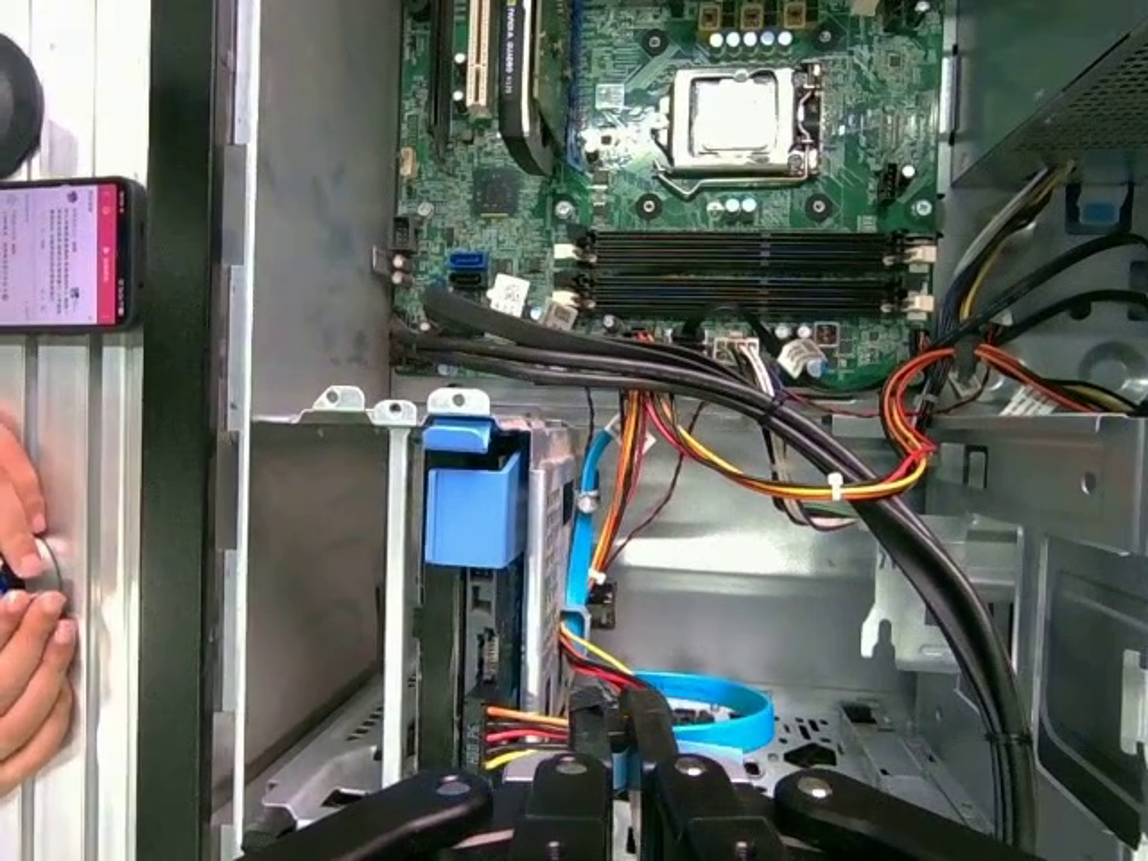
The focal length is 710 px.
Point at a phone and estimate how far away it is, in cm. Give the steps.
Position in the image: (63, 250)
Edge pixels: (73, 178), (73, 330)
Apparent span = 330 − 178 = 152 px
Physical span ≈ 8.0 cm
Distance = focal length × physical span / apparent span = 710 × 8.0 / 152 = 37.4 cm
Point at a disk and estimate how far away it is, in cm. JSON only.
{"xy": [479, 537], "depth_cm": 19.2}
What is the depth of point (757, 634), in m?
0.337
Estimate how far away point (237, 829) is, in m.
0.192
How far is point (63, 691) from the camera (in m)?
0.383
